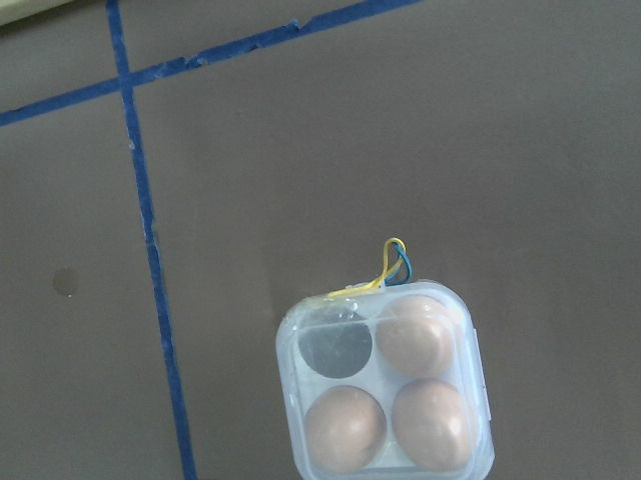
Of the surface at column 49, row 344 and the surface at column 502, row 464, the one with the larger depth is the surface at column 49, row 344.
The depth of the surface at column 176, row 383 is 326mm.
Of the surface at column 337, row 381 and the surface at column 129, row 310, the more remote from the camera is the surface at column 129, row 310.
As the crow flies, the surface at column 176, row 383 to the surface at column 502, row 464 is 218mm.
Measured from the camera, the surface at column 160, row 415 is 330mm away.
In this image, the depth of the surface at column 409, row 306 is roughly 242mm.
The straight-line distance between the surface at column 337, row 381 and the surface at column 409, row 306 is 66mm.
